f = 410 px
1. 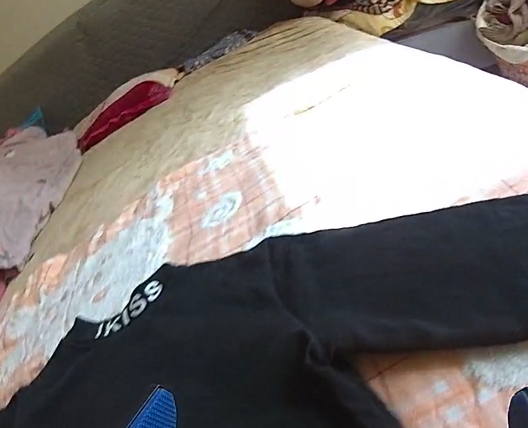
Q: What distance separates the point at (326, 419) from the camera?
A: About 21.0 cm.
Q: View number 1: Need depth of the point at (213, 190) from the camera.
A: About 58.5 cm.
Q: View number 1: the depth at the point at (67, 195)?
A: About 117.5 cm.
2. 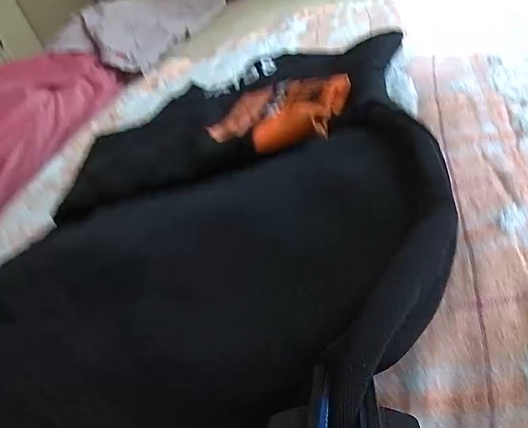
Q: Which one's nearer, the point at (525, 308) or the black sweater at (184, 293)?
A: The point at (525, 308).
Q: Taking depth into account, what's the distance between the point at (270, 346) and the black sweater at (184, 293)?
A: About 6.9 cm.
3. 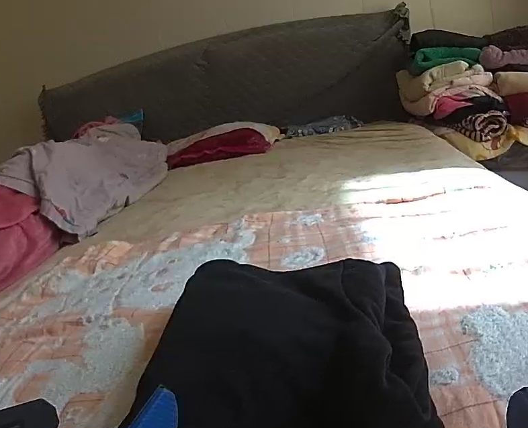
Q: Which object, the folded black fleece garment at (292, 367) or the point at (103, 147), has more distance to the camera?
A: The point at (103, 147).
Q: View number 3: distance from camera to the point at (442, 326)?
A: About 32.8 cm.
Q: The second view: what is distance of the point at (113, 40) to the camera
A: About 101.5 cm.
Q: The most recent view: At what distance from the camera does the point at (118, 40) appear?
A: About 228.9 cm.
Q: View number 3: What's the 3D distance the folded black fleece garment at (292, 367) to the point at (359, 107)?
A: About 194.3 cm.
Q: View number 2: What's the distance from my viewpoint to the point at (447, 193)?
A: About 18.1 cm.
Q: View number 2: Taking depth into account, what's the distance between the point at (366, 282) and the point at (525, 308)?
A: About 7.0 cm.
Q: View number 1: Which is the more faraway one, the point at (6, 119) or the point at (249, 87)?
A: The point at (6, 119).
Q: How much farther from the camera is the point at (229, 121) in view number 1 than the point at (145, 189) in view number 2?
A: 47.8 cm.
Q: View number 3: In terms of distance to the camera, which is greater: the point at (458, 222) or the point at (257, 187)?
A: The point at (257, 187).
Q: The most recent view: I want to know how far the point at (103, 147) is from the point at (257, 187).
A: About 85.8 cm.
